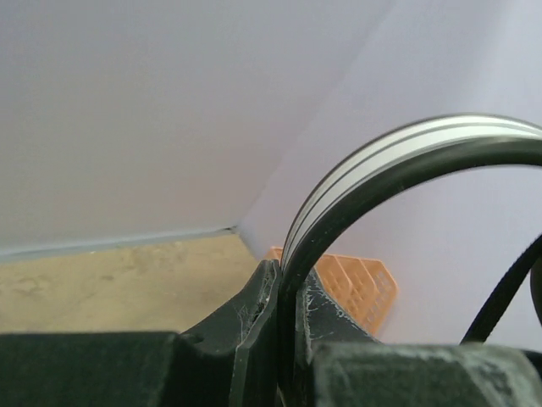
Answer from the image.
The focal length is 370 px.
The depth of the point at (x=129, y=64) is 57.7 cm.
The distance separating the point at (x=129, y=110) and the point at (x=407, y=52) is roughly 57.7 cm.
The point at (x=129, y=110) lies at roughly 63.5 cm from the camera.
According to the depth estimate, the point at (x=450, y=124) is 10.3 cm from the camera.
